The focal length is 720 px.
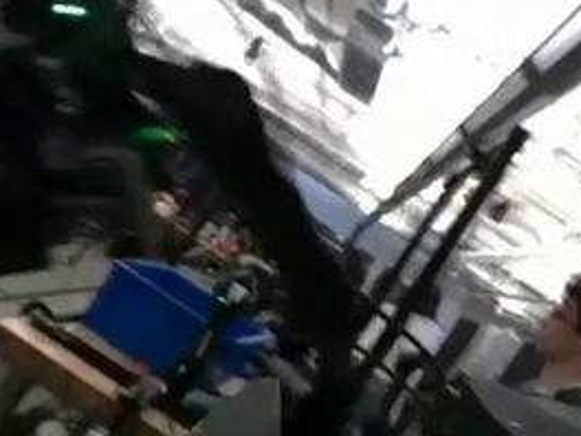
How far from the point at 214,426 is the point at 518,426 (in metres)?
0.04

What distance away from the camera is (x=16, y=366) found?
161.1 centimetres

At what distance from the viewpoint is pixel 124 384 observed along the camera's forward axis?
173.3 cm

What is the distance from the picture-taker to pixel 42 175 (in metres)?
0.39

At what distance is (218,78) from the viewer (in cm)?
45.4

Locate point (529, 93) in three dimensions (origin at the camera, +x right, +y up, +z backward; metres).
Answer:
(0.892, 0.459, -2.680)

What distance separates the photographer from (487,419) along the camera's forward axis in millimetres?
88

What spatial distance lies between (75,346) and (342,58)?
351.5 centimetres

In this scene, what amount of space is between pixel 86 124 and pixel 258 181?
0.12 m

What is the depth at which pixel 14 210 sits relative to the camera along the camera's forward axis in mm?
390

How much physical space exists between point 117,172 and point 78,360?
1.42m

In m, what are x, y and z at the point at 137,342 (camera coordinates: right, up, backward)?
(-0.418, -0.343, -1.949)

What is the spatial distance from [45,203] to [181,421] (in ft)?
4.70

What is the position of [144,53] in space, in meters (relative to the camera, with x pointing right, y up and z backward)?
(-0.088, 0.098, -0.448)

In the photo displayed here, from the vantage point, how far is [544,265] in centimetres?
451.3

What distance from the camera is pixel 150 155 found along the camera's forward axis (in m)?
0.41

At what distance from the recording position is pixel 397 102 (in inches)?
191.57
